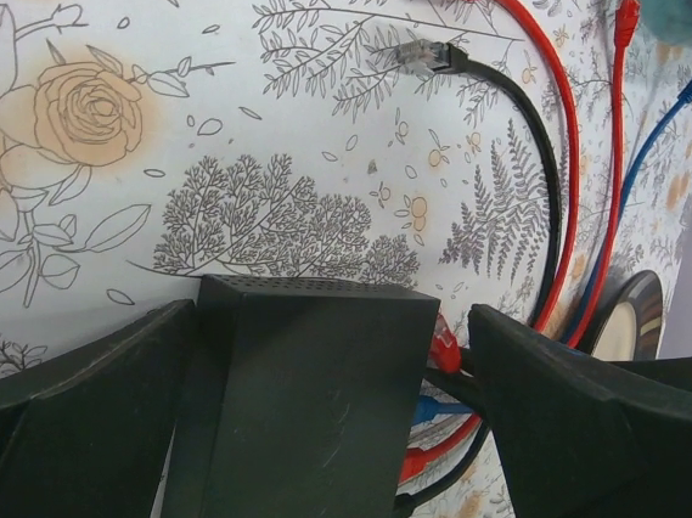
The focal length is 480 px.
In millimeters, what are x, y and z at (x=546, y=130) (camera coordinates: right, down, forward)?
(122, -78, 290)

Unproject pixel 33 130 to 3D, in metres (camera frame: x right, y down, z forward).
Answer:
(-0.076, -0.031, 0.113)

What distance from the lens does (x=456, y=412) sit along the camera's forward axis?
0.26 metres

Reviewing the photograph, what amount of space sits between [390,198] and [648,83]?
0.32 m

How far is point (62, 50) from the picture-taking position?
0.11 metres

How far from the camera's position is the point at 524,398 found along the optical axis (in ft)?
0.35

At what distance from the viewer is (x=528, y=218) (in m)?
0.30

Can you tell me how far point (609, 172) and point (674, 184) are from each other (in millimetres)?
197

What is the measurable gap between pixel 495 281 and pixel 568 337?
0.13 metres

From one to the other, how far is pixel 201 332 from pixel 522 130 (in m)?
0.21

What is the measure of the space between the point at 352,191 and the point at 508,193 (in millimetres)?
124

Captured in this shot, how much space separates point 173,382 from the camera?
0.13 m

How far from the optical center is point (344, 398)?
0.567 ft

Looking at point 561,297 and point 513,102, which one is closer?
point 513,102

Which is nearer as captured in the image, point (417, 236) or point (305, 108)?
point (305, 108)

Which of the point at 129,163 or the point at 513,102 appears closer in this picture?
the point at 129,163

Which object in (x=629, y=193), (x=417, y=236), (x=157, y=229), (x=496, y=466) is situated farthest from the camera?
(x=629, y=193)

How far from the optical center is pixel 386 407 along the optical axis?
190mm

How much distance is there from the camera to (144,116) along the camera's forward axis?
13.0 cm

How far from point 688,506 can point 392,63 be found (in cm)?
17.1

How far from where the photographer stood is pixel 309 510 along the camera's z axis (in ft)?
0.57

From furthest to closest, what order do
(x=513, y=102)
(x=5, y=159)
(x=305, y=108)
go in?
(x=513, y=102) > (x=305, y=108) > (x=5, y=159)

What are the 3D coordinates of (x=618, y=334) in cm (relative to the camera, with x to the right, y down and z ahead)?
(25.5, 7.1, 44.9)
